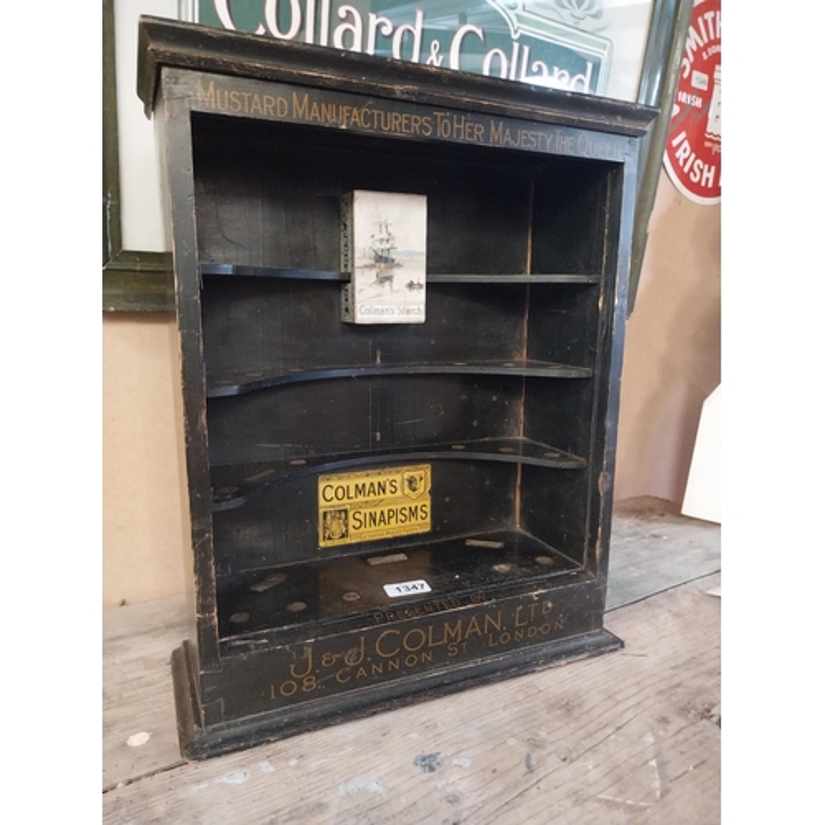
1. What is the true length of the advertising card with ship illustration, not its size in pixels (cm)?
12.5
2. What is the true length of the cabinet top cornice, not its size in pixels (cm)?
40.7
3. What is the true length of the cabinet side panel located at (x=190, y=367), not its size in pixels (cm)?
44.8
4. teleop here, will the advertising card with ship illustration fit between the pads at 16 centimetres open? Answer yes or no.
yes
